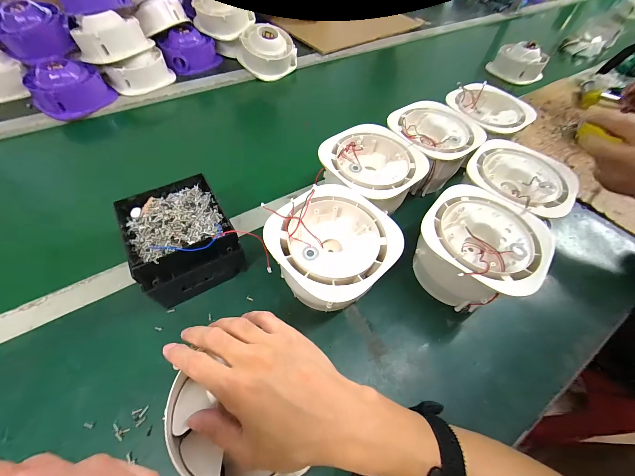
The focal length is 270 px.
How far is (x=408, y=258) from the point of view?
407 mm

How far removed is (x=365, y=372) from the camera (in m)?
0.32

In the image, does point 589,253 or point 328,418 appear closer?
point 328,418

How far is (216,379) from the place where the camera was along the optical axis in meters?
0.19

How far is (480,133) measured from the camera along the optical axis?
0.45m

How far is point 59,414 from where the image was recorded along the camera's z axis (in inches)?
10.90

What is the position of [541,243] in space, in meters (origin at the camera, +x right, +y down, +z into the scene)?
(0.269, 0.007, 0.323)

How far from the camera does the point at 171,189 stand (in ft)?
1.24

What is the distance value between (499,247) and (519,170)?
0.548ft

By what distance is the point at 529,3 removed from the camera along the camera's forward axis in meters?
1.47

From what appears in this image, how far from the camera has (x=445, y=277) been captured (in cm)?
31.5

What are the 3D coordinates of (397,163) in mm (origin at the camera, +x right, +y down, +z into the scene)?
(120, -111, 400)

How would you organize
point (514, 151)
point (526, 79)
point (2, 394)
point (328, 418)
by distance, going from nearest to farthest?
point (328, 418) < point (2, 394) < point (514, 151) < point (526, 79)

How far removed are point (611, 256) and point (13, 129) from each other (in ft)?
3.64

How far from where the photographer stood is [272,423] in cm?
17.7

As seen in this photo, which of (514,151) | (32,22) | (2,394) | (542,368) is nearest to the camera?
(2,394)

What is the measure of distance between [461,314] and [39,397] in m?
0.50

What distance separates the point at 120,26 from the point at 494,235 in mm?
804

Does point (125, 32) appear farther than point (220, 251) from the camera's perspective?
Yes

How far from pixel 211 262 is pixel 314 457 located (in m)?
0.25

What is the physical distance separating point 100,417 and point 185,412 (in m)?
0.14

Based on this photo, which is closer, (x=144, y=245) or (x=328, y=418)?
(x=328, y=418)

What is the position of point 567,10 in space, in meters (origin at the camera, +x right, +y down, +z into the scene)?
(1.617, -1.470, 1.741)
